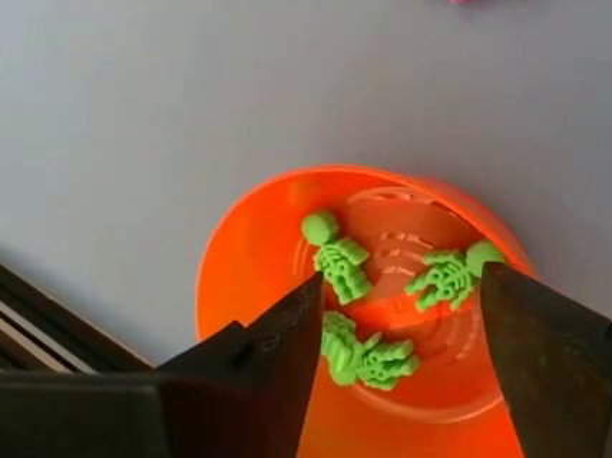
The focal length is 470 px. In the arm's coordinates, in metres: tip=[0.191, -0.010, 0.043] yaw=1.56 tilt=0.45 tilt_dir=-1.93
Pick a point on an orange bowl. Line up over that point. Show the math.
Orange bowl: at (406, 215)
Spot straight below the gripper: (444, 232)
Gap right in the picture: about -0.013 m
Gap up in the picture: about 0.005 m
Picture right, in the arm's axes = (cos(yaw), sin(yaw)) = (cos(1.56), sin(1.56)) = (0.011, 1.000)
Picture up, in the arm's axes = (-sin(yaw), cos(yaw)) = (-1.000, 0.011)
Move = gap right * picture right + gap up * picture up = -0.013 * (0.011, 1.000) + 0.005 * (-1.000, 0.011) = (-0.005, -0.013) m
Target = tip + move = (0.191, -0.010) + (-0.005, -0.013) = (0.186, -0.023) m
Distance to move = sqrt((-0.005)^2 + (-0.013)^2) = 0.014 m
Lined up to begin with (within 0.02 m)? 0.014 < 0.02, so yes
